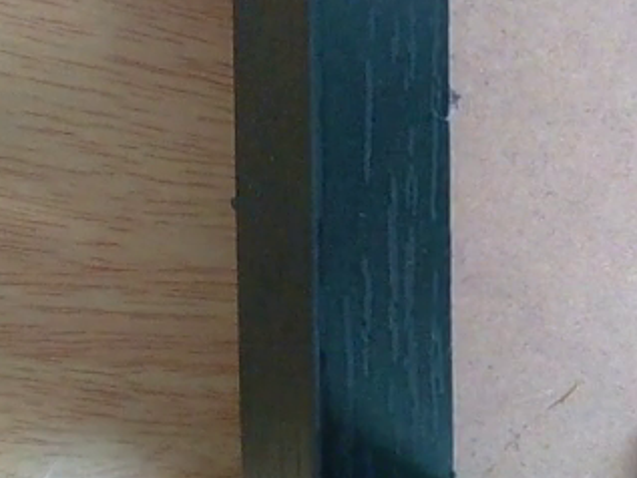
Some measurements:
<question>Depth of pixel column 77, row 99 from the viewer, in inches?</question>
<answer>It's roughly 4.9in from the lens.</answer>
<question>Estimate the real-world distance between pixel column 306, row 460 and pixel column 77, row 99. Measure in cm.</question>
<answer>Somewhere around 7.1cm.</answer>
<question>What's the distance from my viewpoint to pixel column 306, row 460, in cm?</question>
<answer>It's about 8.4cm away.</answer>
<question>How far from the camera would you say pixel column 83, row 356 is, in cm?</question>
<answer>Pixel column 83, row 356 sits about 12.8cm away.</answer>
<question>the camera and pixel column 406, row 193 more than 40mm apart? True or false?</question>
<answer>True.</answer>
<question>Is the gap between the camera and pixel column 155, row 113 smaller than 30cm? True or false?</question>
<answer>True.</answer>
